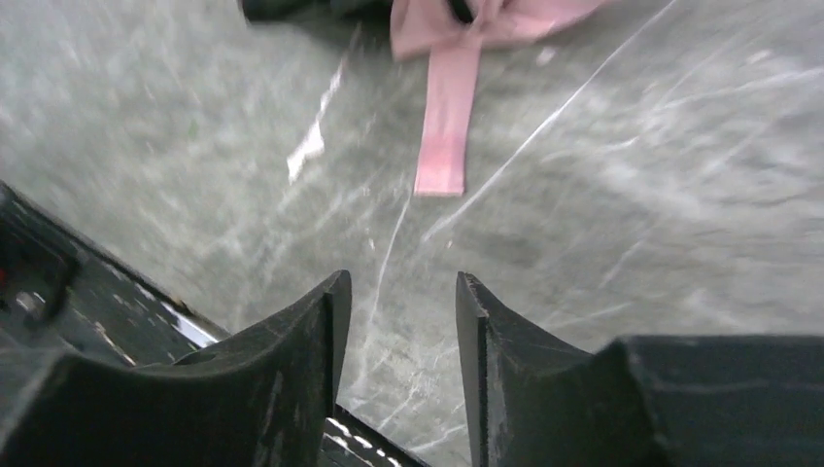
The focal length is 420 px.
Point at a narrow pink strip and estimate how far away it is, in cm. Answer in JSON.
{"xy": [453, 58], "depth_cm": 24.4}
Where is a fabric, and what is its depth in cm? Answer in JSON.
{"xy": [513, 21], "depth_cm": 20.4}
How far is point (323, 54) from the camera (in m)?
0.272
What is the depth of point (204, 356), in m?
0.077
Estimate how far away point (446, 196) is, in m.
0.234
